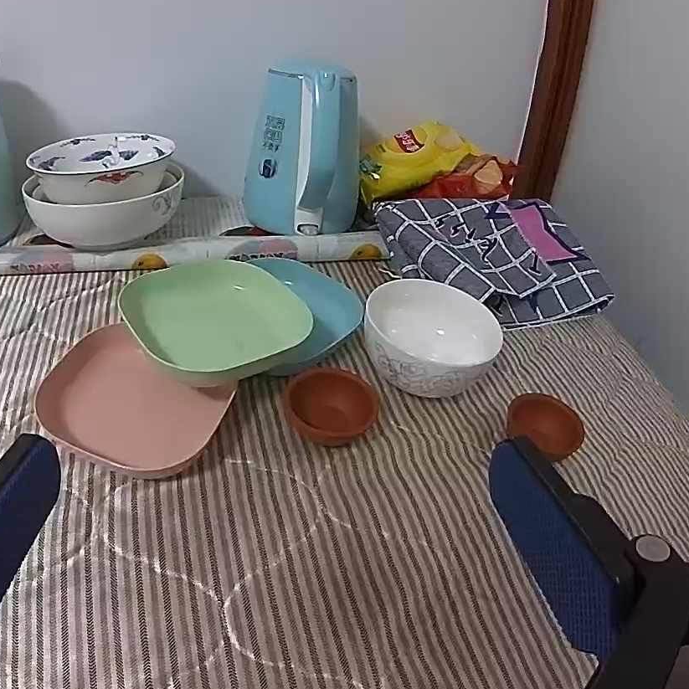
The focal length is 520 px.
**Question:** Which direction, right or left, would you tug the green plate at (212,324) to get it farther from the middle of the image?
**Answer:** left

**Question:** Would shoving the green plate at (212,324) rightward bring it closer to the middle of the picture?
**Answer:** yes

